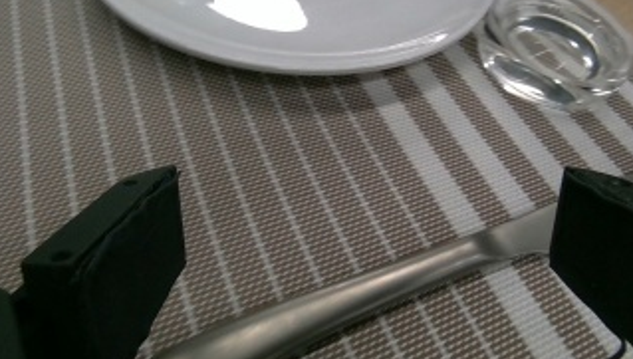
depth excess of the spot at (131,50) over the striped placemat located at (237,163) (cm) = 2.5
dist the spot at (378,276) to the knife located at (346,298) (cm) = 1.2
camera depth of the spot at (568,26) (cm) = 15.5
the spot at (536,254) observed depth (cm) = 14.5
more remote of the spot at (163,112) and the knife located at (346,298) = spot at (163,112)
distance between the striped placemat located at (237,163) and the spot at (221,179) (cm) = 0.8
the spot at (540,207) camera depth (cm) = 15.6
